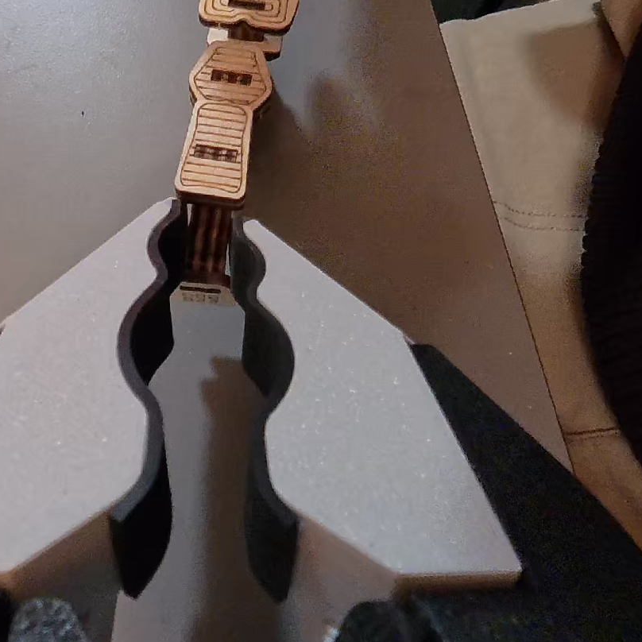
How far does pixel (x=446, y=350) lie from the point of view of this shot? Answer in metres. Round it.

~0.18 m

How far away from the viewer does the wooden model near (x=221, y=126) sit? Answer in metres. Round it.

~0.14 m

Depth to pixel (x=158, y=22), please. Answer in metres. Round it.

~0.19 m

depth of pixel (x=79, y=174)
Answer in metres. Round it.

~0.17 m

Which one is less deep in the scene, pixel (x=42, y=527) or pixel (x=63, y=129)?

Pixel (x=42, y=527)

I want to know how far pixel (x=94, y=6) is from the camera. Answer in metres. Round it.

~0.19 m

